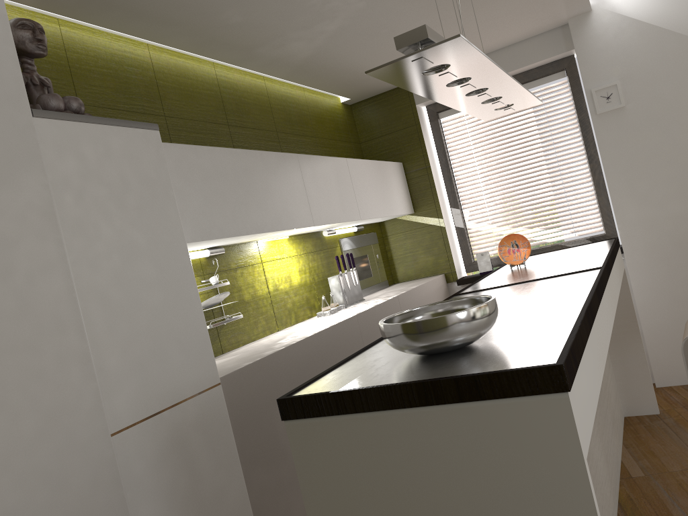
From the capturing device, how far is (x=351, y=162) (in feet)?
13.4

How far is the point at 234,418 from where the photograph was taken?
2.31 metres

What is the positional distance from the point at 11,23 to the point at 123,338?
1.24m

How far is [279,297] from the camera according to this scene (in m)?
3.57

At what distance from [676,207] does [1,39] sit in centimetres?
398

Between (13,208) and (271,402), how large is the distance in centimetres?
130

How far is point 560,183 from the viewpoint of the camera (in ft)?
15.1

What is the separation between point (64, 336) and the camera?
1739 millimetres

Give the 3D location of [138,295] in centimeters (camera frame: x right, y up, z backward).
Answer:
(-69, -13, -202)

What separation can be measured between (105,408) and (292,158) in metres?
1.93

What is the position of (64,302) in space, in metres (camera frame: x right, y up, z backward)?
(-0.83, -0.13, -1.76)

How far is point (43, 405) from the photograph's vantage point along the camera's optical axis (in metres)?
1.64

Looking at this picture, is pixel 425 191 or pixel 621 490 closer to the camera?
pixel 621 490

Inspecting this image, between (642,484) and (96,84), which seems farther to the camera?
(642,484)

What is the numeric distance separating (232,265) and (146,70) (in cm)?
108

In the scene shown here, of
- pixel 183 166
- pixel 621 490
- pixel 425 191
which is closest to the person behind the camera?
pixel 183 166

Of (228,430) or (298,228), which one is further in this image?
(298,228)

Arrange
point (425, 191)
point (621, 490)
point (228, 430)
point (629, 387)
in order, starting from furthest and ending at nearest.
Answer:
point (425, 191) > point (629, 387) > point (621, 490) > point (228, 430)

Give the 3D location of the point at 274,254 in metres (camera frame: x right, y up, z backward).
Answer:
(-0.42, 0.02, -3.62)

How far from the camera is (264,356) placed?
258 centimetres

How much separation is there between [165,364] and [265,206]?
119 centimetres

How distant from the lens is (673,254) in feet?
13.3

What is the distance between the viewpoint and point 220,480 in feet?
7.11
